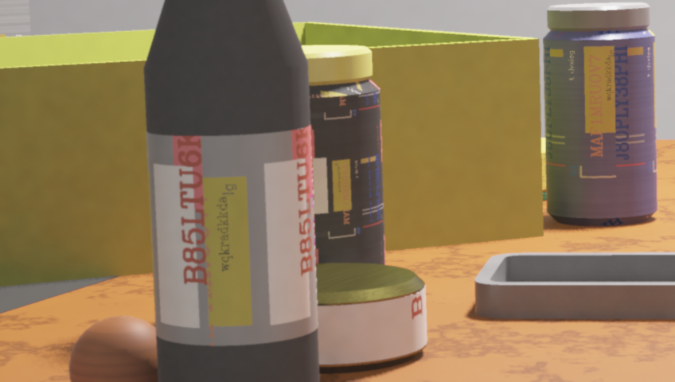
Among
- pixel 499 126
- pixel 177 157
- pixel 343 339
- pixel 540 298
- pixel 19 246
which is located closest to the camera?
pixel 177 157

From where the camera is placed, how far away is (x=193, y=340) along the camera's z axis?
70.5cm

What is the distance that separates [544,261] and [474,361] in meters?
0.185

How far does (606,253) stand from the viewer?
1022mm

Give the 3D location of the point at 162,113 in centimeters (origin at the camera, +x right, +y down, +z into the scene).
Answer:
(-6.2, -2.8, 70.1)

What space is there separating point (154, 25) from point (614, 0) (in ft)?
3.413

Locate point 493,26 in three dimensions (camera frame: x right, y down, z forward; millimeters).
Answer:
(282, -296, 3553)

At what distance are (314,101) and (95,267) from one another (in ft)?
0.802

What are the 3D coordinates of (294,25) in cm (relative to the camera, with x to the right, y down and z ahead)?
(-3.3, -13.0, 154.1)

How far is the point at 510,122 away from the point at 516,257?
0.566 ft

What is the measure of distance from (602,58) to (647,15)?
0.045 metres

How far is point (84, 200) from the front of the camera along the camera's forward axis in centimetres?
109.2

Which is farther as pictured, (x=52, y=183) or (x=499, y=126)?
(x=499, y=126)

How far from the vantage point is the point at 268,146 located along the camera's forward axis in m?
0.697

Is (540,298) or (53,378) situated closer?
(53,378)

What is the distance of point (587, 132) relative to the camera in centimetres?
121.7

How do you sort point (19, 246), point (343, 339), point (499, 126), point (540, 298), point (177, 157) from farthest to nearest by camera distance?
1. point (499, 126)
2. point (19, 246)
3. point (540, 298)
4. point (343, 339)
5. point (177, 157)

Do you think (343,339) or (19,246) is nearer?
(343,339)

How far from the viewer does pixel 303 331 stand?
71.4 centimetres

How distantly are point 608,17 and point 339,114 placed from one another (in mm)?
348

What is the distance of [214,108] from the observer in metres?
0.691

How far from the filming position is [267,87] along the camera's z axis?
2.278 ft

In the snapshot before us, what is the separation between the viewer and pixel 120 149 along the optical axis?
1.096 metres
